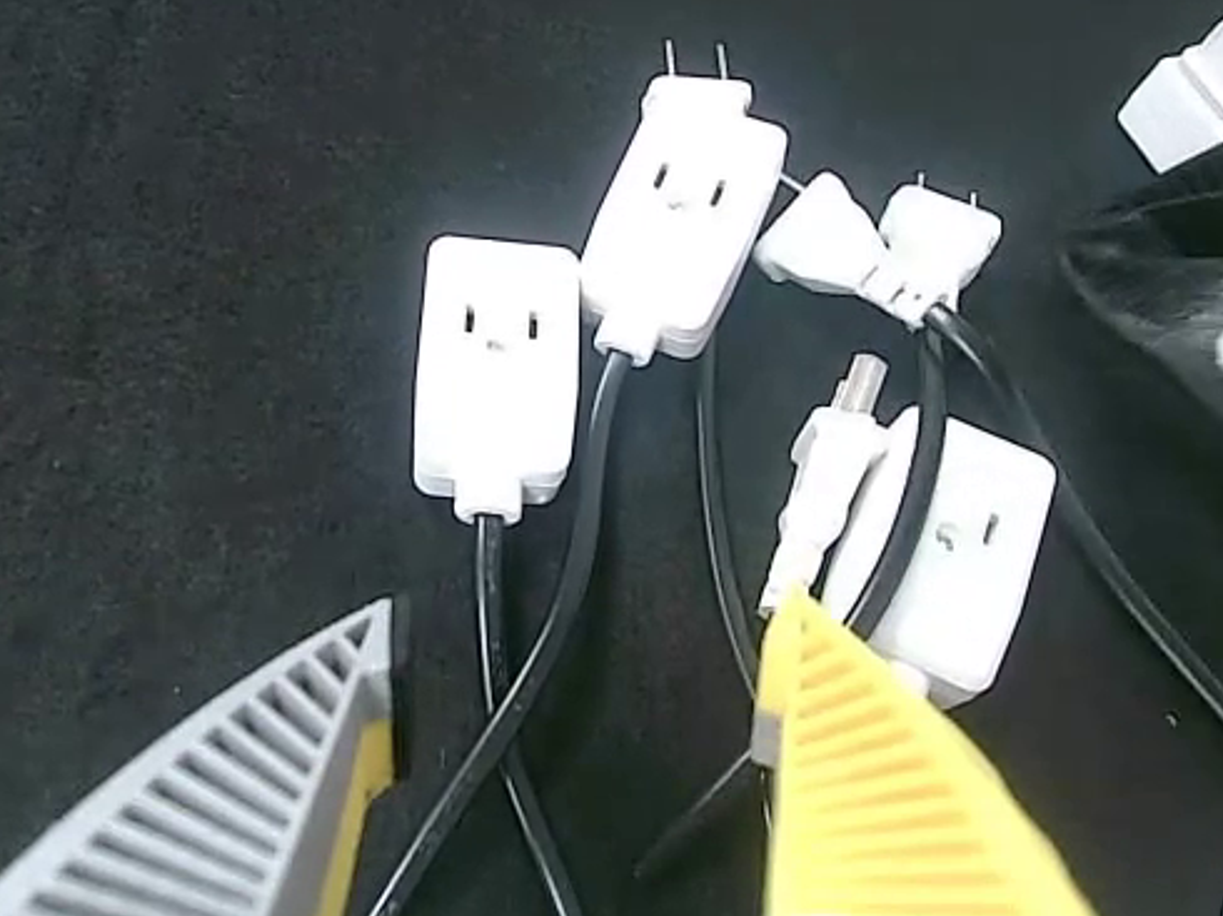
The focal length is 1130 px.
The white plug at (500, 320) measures 29mm across.
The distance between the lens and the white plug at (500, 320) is 211mm.
